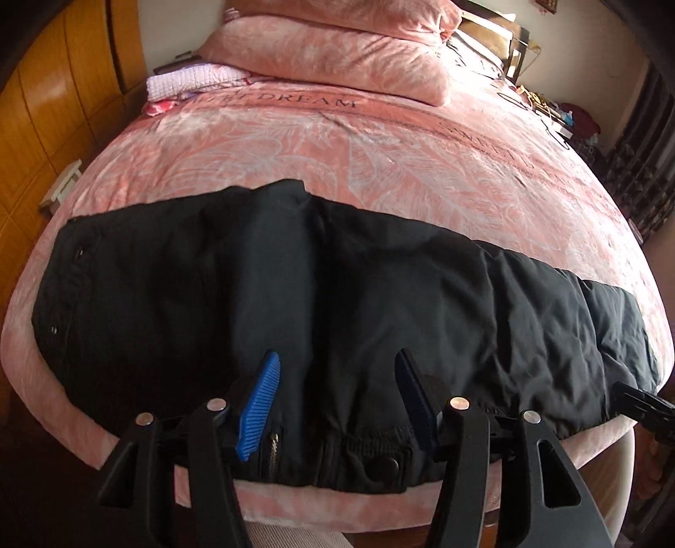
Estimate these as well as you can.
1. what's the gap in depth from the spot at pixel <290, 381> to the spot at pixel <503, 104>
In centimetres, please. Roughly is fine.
~55 centimeters
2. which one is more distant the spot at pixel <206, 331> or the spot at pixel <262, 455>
The spot at pixel <206, 331>
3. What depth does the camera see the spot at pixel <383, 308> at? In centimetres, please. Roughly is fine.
~17 centimeters
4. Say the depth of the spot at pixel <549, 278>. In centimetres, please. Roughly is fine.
~21 centimeters
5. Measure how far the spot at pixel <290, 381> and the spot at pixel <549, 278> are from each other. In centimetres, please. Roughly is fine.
~27 centimeters
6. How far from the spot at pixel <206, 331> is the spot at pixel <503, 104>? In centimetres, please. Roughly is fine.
~121 centimeters
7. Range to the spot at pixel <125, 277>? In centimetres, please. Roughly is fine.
~15 centimeters
